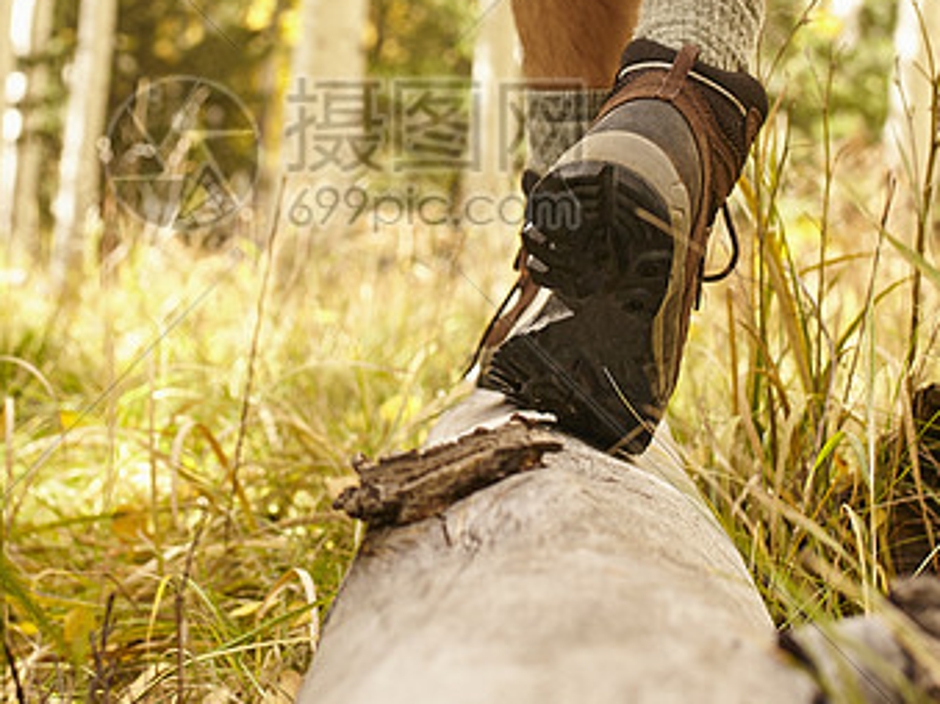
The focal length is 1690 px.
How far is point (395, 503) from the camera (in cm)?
91.8
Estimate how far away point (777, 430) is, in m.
1.216
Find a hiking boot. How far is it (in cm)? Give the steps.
Location: (622, 248)
Endpoints: (555, 419), (694, 48)
Size in the image = sqrt((694 - 555)**2 + (419 - 48)**2) = 396 px
Physical size ~ 25.0 cm
Distance from the camera = focal length * physical size / size in the image = 1690 * 25.0 / 396 = 106.7 cm
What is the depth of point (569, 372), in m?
1.053
